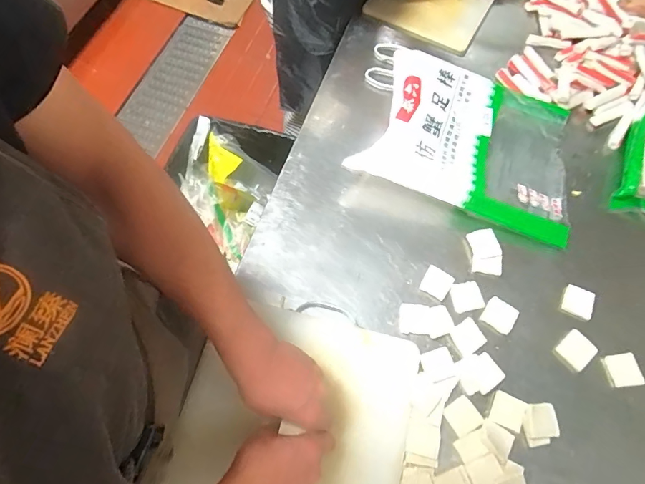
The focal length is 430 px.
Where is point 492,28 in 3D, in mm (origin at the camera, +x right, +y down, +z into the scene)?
(368, -459, 933)

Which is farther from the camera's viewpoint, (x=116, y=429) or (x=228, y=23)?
(x=228, y=23)

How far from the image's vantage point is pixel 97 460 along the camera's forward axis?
0.254 metres

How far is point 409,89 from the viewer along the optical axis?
2.363ft

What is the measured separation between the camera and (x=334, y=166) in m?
0.765

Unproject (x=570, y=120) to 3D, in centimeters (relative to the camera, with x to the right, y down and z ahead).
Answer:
(47.9, -23.4, 83.4)

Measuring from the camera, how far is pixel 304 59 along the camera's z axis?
104.9 cm

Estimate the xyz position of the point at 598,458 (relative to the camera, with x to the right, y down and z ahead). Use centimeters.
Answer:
(37.4, 29.3, 58.6)

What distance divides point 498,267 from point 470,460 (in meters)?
0.286

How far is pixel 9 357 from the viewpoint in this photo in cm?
21.6

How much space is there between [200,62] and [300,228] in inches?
61.97

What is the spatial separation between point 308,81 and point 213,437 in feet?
2.794

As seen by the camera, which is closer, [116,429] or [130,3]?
[116,429]

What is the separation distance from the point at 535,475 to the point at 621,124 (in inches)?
25.33

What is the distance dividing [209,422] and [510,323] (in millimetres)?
456

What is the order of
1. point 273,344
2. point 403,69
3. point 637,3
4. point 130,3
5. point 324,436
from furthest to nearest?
1. point 130,3
2. point 637,3
3. point 403,69
4. point 324,436
5. point 273,344

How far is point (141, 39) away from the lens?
2.086 m

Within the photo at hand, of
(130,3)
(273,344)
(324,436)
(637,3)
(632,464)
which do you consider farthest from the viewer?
(130,3)

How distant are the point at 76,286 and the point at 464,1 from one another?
100.6 centimetres

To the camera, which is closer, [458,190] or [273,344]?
[273,344]

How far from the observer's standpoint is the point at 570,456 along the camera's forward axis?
0.585 m

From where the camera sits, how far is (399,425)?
1.897ft

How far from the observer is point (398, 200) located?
76.5 cm
